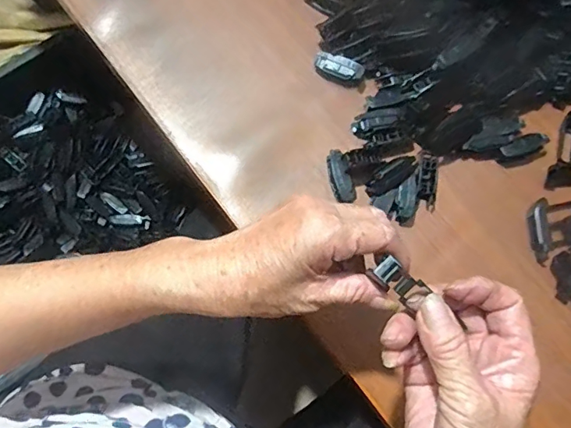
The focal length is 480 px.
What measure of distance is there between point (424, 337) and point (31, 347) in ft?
0.77

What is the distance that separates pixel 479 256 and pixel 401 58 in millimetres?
196

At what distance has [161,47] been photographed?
18.19 inches

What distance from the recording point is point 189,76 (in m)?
0.45

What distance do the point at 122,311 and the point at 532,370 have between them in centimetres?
23.1

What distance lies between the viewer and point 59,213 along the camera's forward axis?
75.3 centimetres

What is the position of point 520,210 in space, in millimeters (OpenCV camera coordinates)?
(219, -3, 444)

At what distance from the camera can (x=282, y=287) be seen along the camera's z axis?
265 mm

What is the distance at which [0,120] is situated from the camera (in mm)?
796

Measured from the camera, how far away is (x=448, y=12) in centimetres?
44.0

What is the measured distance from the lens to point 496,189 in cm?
45.0

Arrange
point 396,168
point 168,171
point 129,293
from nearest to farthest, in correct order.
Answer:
point 129,293, point 396,168, point 168,171

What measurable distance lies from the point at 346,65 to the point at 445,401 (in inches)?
12.39

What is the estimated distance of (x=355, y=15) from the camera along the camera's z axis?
17.86 inches

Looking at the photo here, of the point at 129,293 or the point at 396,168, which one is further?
the point at 396,168

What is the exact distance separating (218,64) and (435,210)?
0.24 meters

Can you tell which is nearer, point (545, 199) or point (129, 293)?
point (129, 293)

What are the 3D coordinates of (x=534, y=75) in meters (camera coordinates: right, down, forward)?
(0.228, -0.127, 0.440)

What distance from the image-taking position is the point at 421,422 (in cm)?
27.4

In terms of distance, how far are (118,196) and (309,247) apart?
0.59 metres

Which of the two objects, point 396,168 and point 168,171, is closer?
point 396,168

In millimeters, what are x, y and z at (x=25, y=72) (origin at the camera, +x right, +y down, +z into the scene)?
(-423, -229, 782)

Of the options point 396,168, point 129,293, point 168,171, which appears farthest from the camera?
point 168,171
